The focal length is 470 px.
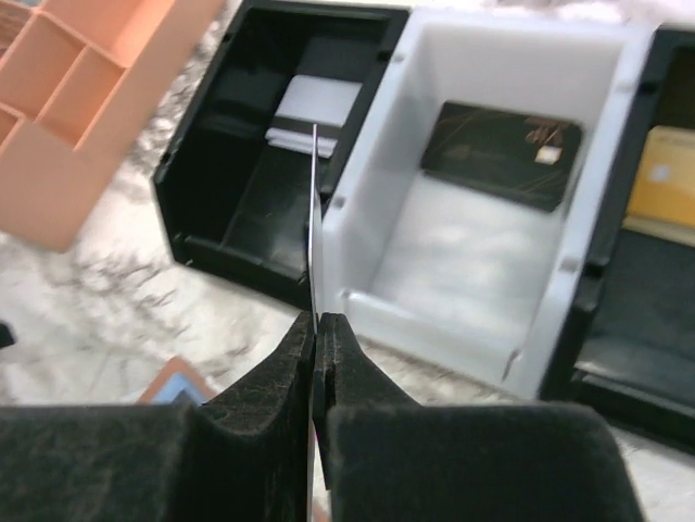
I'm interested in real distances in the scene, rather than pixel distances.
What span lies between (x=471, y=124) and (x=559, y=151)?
58 mm

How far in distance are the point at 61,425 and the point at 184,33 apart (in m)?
0.46

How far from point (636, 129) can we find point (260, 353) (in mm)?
246

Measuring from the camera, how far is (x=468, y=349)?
23.7cm

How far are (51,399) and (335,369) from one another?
35.6 cm

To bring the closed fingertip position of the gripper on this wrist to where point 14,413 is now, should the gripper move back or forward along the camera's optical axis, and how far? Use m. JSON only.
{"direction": "back", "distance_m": 0.115}

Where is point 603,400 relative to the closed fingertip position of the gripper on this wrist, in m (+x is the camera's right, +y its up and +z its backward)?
(0.125, -0.044, -0.065)

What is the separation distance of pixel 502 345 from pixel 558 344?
0.03 meters

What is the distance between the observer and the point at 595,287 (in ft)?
0.65

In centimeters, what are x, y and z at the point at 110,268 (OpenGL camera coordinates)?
(-19.3, -0.6, -37.9)

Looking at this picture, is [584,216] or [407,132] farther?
[407,132]

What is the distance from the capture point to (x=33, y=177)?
0.35 m

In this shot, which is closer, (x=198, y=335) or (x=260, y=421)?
(x=260, y=421)

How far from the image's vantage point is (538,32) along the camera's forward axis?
0.24m

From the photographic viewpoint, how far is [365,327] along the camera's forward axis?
0.865 ft

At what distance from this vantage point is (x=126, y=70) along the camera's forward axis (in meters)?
0.38

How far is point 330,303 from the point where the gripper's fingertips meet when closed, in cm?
11.5

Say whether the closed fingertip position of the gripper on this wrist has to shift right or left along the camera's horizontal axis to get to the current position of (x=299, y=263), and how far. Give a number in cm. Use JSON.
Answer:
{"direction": "left", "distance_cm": 2.5}

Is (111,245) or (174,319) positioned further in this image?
(111,245)

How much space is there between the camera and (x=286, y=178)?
0.35 meters

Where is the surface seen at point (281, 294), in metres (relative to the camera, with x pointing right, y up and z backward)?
(-0.040, -0.020, -0.286)

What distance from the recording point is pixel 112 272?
377 millimetres

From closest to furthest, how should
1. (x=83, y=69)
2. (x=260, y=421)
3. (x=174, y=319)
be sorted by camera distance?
(x=260, y=421) → (x=174, y=319) → (x=83, y=69)

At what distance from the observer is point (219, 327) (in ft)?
1.08

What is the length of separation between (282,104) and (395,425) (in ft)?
1.17

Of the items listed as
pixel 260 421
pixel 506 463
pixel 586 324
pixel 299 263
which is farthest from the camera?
pixel 299 263

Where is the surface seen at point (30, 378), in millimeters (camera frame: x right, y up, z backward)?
(-253, -94, -370)
